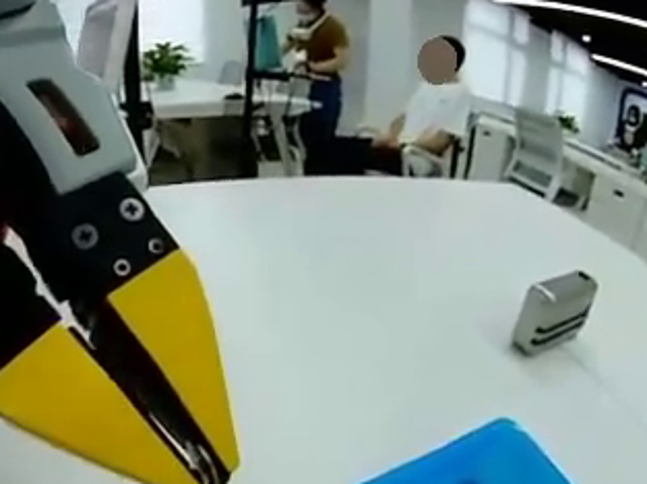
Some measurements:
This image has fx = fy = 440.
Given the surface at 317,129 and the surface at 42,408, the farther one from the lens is the surface at 317,129.
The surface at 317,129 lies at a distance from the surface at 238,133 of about 0.46 meters.
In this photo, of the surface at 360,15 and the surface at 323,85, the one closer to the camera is the surface at 323,85.
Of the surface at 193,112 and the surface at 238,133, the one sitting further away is the surface at 238,133.
